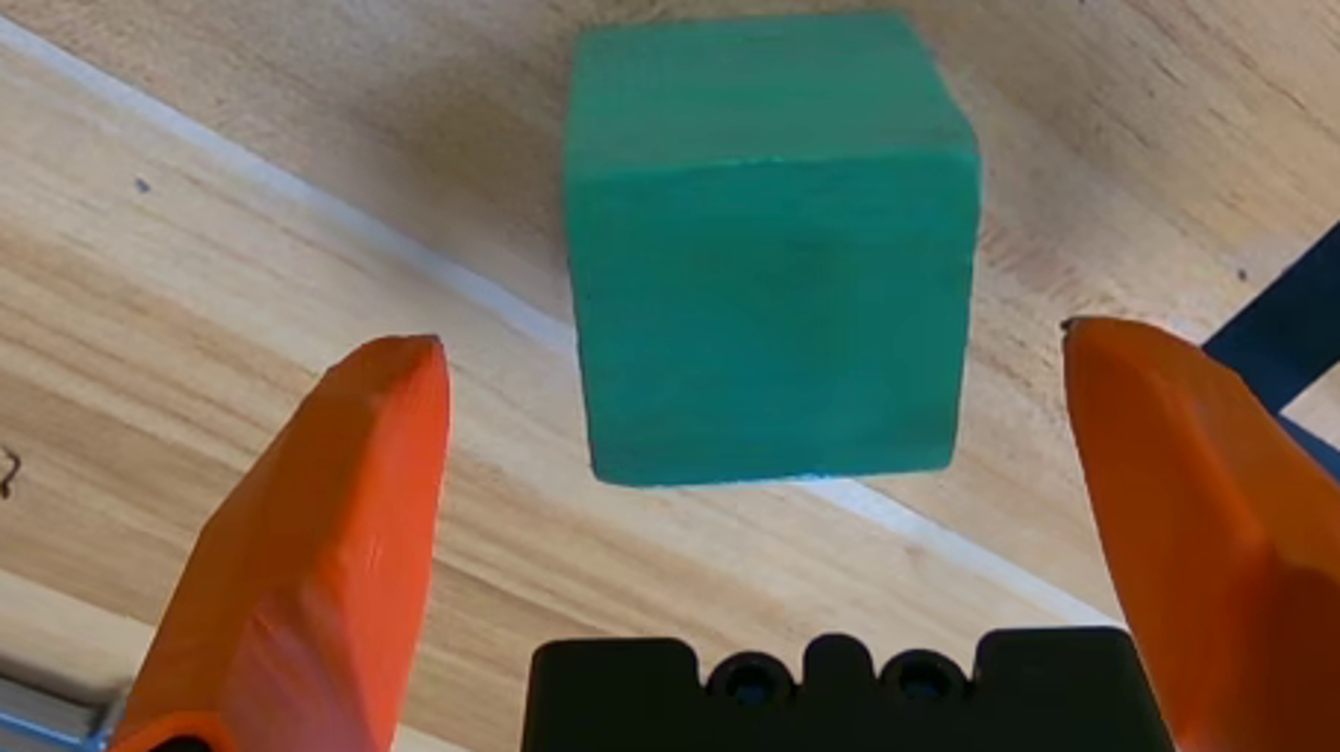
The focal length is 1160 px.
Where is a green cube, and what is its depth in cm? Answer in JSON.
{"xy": [771, 242], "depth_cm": 11.2}
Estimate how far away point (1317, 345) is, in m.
0.172
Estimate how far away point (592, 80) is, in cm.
12.8
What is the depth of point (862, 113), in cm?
11.5
